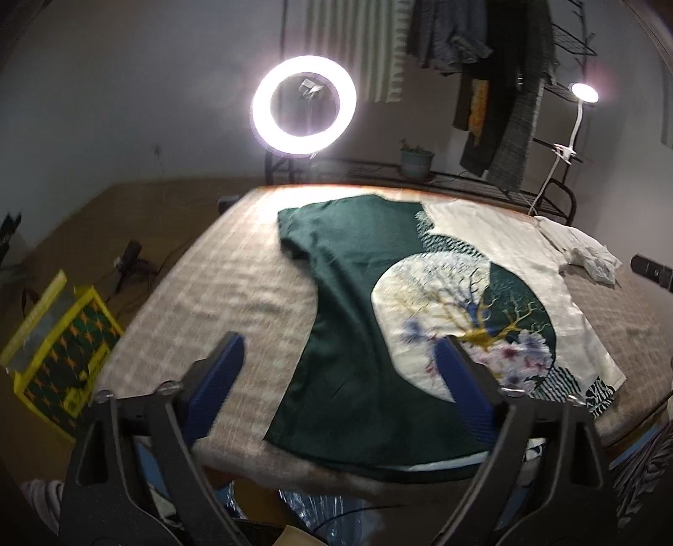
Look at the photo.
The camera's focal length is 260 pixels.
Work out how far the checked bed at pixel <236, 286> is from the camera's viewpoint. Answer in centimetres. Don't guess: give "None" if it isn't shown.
About 36.2 centimetres
